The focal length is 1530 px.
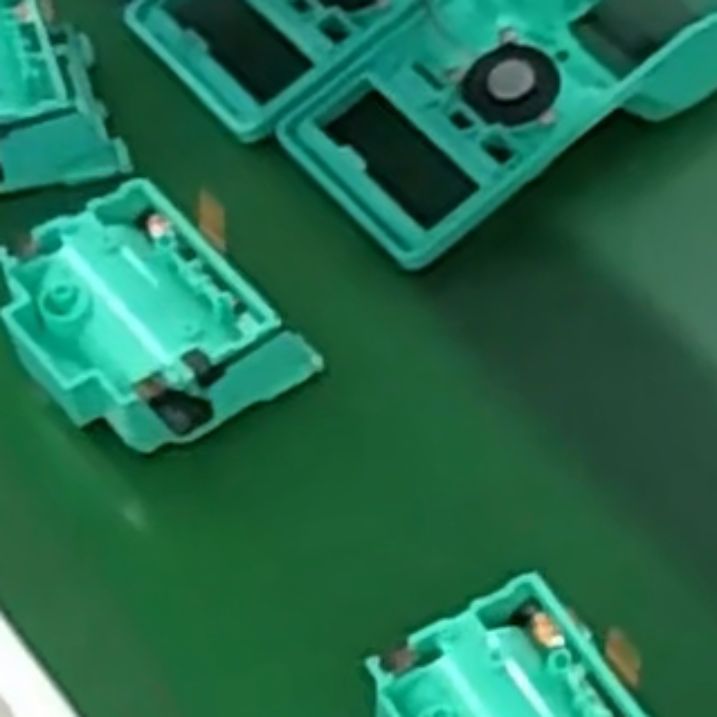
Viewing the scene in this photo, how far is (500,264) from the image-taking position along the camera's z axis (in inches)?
20.86

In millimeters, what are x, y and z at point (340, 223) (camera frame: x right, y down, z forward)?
(-6, -47, 544)

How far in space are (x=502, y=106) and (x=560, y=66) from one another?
45 millimetres

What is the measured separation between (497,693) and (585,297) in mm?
175

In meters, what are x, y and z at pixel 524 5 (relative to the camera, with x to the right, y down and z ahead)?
(0.063, -0.132, 0.586)

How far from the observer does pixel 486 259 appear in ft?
1.741

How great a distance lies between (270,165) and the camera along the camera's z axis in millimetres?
563

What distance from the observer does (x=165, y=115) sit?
583mm

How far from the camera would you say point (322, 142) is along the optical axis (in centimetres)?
55.4

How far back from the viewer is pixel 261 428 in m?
0.490

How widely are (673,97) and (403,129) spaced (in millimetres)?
98

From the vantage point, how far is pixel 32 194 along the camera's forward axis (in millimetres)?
541

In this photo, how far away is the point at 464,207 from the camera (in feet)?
1.733

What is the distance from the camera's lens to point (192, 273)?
0.483 m

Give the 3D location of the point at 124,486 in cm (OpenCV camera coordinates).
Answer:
(-7.3, 4.0, 48.2)

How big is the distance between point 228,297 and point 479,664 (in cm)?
14.7

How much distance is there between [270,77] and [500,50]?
0.284 feet
